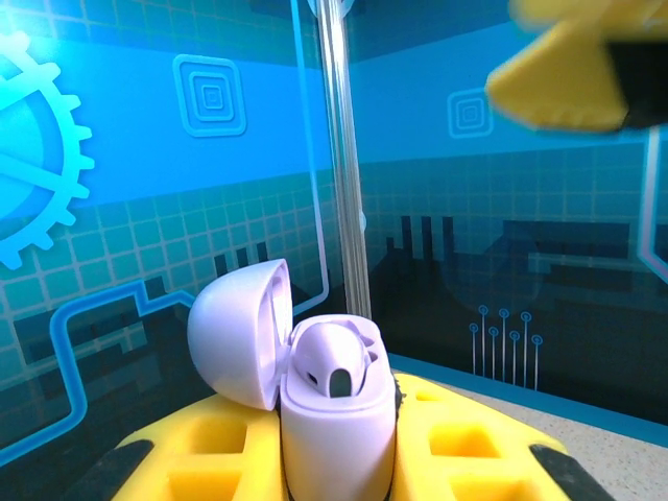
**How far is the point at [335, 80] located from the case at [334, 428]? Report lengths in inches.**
approximately 31.6 inches

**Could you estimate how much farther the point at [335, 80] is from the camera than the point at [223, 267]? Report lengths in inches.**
approximately 5.3 inches

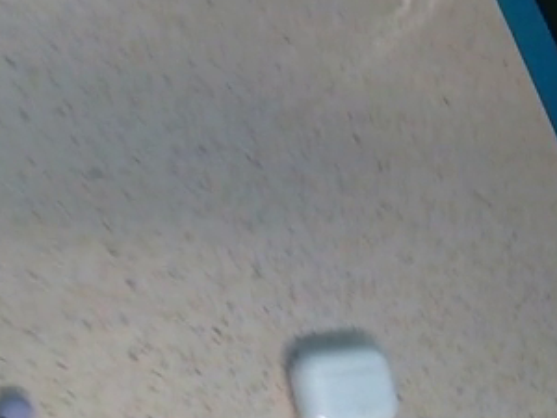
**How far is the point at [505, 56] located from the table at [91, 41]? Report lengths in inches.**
approximately 14.2 inches

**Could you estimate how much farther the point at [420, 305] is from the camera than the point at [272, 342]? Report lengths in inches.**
approximately 2.6 inches

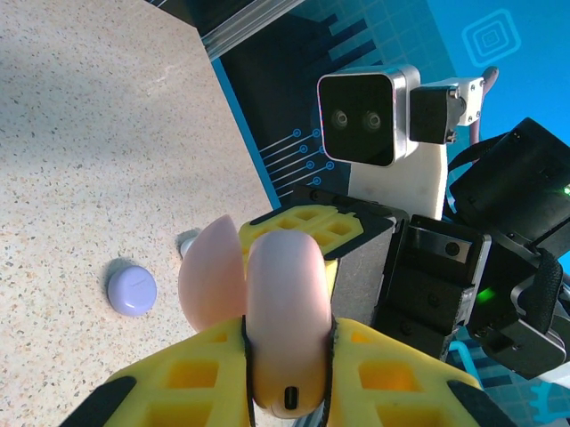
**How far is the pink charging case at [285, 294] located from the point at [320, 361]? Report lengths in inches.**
approximately 0.6 inches

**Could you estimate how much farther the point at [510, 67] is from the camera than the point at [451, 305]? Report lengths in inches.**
approximately 17.5 inches

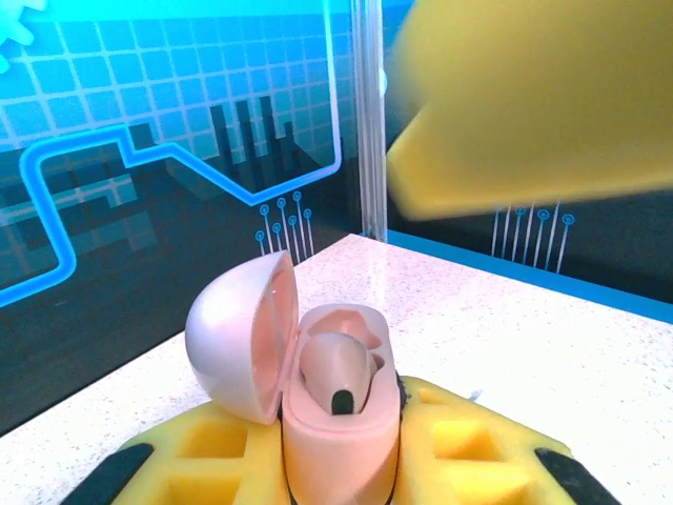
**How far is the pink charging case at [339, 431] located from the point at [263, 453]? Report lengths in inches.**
approximately 0.5 inches

